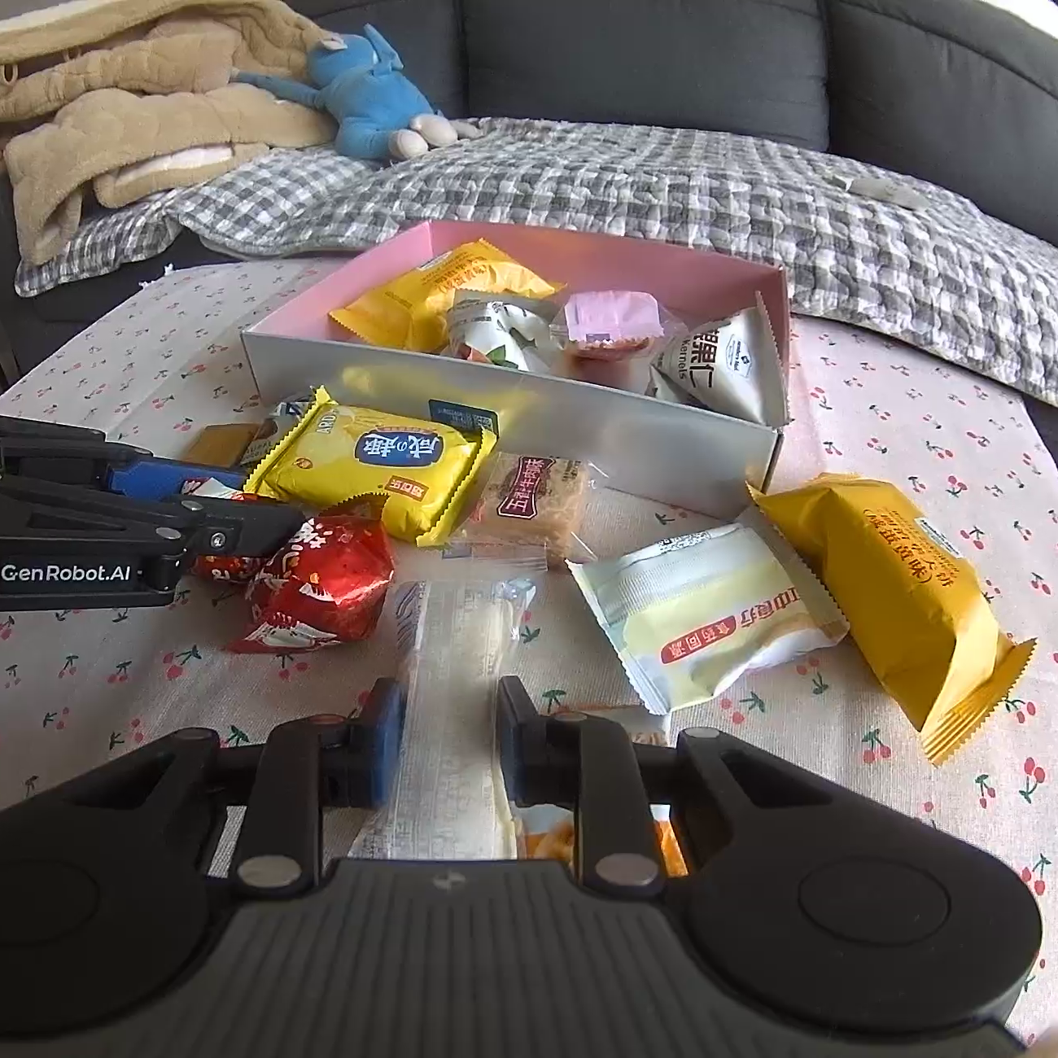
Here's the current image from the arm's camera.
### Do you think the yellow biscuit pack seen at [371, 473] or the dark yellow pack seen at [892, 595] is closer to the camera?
dark yellow pack

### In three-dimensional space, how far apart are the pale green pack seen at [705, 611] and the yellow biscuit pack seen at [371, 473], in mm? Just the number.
128

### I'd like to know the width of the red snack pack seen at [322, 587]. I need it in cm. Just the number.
4.7

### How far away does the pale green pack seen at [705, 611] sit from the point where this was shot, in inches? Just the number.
7.0

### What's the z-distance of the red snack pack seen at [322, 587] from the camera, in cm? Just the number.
18.0

